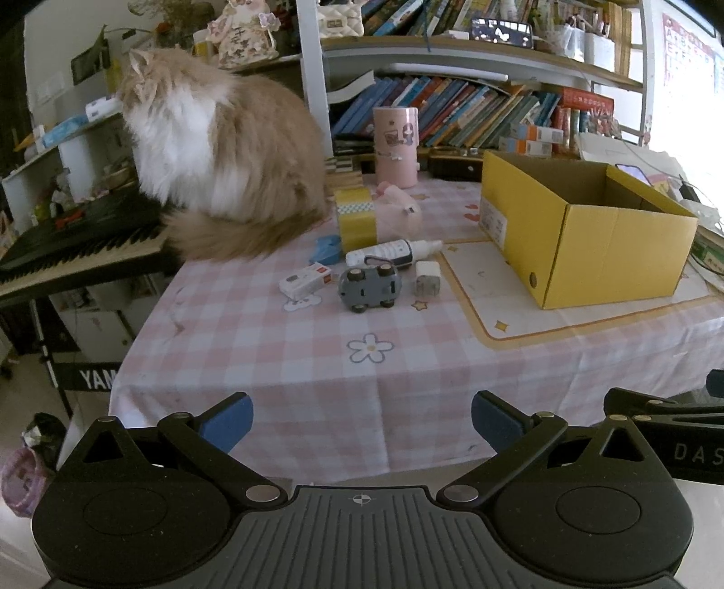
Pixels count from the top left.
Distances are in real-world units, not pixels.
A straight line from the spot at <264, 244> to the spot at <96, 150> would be 92.8 cm long.
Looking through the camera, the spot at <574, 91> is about 69.0 cm away.
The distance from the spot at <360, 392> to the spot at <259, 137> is 35.9 cm.
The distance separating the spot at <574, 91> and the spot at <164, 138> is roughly 103.3 cm.
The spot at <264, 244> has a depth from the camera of 46.1 cm.
